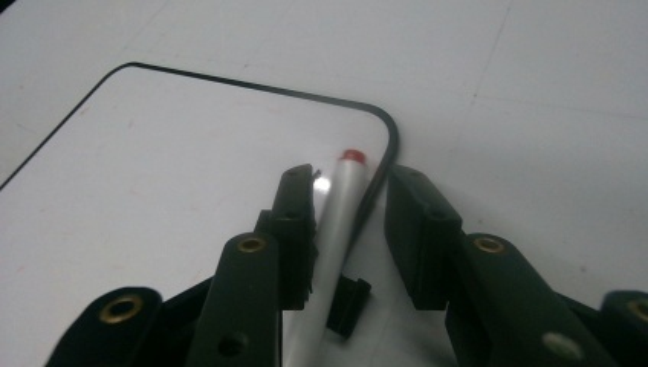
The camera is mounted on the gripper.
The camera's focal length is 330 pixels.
1. Is it more than 6.9 centimetres from the camera to the marker at (336, 222)?
Yep.
2. Is it more than 30 centimetres from the camera to point (173, 216)?
Nope.
3. Is it more than 26 centimetres from the camera to point (581, 104)?
Nope.
4. Is it more than 25 centimetres from the camera to point (495, 138)?
Nope.
5. Is it more than 6 centimetres from the camera to point (518, 112)?
Yep.
6. Is it more than 8 centimetres from the camera to point (130, 181)?
Yep.
